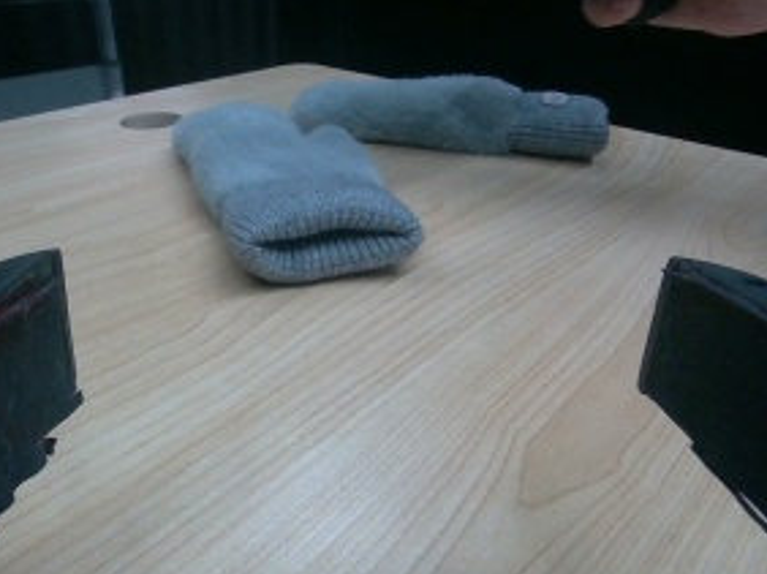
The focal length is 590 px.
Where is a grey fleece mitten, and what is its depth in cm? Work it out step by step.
Location: (452, 112)
Endpoints: (295, 105), (607, 122)
Size in the image = sqrt((607 - 295)^2 + (122 - 105)^2) = 312 px
Actual size: about 20.9 cm
Depth = focal length * actual size / size in the image = 590 * 20.9 / 312 = 39.5 cm
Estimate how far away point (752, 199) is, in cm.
33.6
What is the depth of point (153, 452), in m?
0.173
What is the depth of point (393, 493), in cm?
16.1
